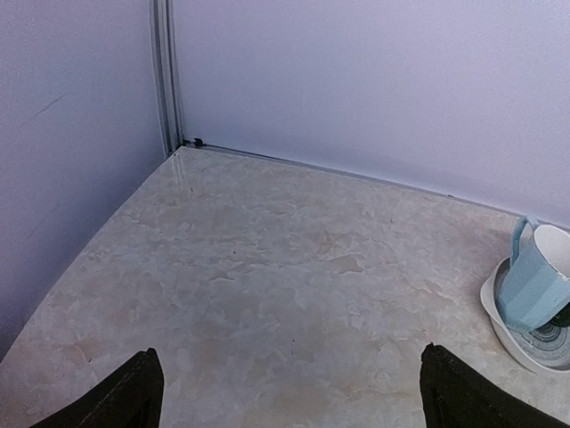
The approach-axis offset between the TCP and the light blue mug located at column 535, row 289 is 117 mm.
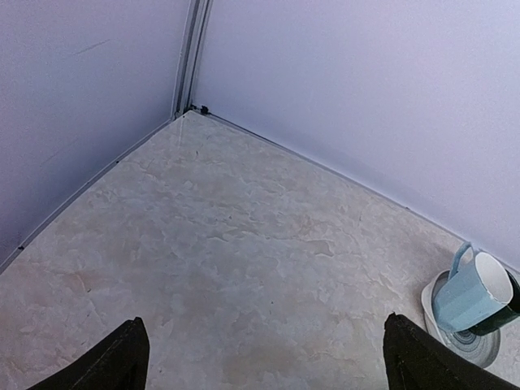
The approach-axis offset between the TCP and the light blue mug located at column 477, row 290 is 126 mm.
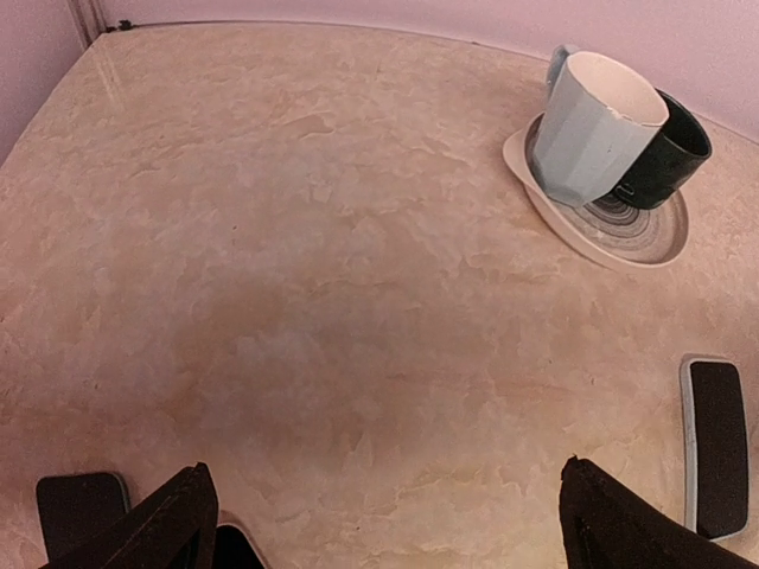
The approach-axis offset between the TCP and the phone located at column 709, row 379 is 140 mm.
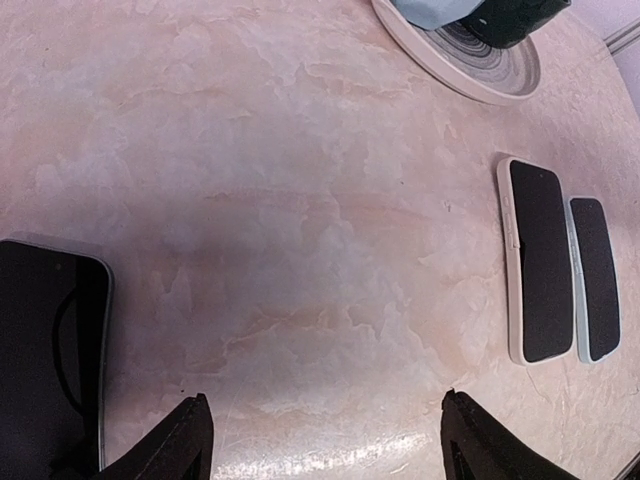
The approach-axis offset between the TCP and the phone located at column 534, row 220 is 145 mm.
